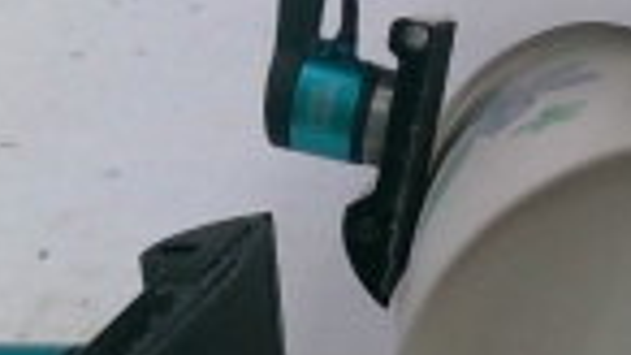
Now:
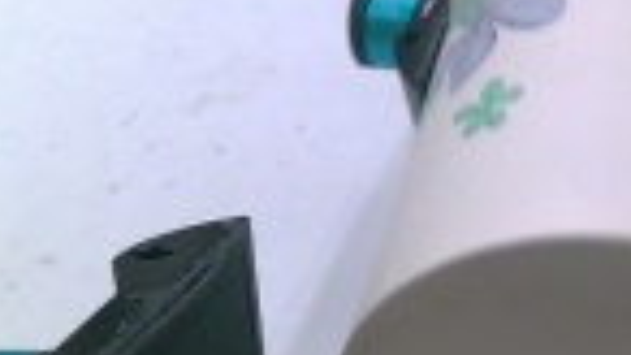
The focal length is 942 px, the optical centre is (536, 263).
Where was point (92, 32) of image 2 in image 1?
out of view
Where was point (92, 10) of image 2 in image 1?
out of view
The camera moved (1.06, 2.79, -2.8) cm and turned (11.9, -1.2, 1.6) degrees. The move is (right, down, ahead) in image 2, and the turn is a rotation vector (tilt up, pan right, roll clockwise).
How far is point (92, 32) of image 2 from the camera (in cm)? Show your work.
In image 1: out of view, so can't triangulate
Depth by eye: about 42.8 cm
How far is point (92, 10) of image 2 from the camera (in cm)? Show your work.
In image 1: out of view, so can't triangulate
Depth by eye: about 44.6 cm
